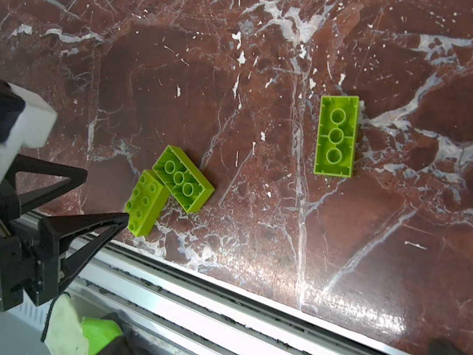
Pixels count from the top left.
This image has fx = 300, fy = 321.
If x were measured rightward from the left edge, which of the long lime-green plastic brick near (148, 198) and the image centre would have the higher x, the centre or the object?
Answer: The centre.
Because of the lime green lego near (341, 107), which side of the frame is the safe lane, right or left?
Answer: Left.
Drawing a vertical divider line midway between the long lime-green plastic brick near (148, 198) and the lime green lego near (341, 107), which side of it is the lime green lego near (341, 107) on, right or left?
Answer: Right.
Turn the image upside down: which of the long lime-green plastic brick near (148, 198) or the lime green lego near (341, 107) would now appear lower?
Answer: The lime green lego.
